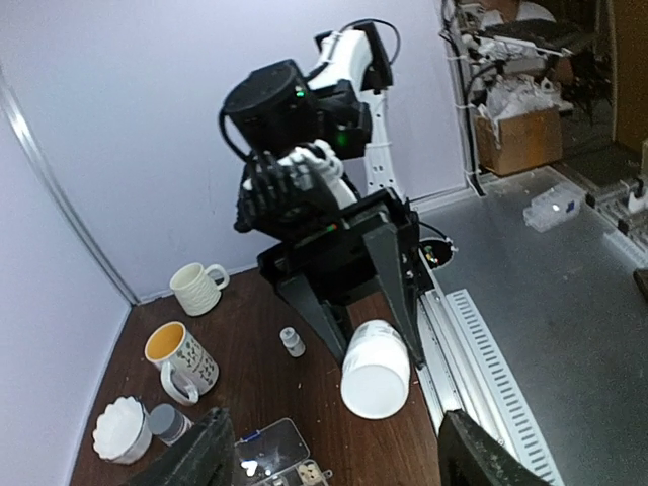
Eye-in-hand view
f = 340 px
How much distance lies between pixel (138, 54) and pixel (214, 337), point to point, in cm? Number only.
64.0
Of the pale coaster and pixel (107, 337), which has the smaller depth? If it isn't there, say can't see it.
can't see it
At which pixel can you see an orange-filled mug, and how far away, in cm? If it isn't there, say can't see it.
(178, 356), 49.3 centimeters
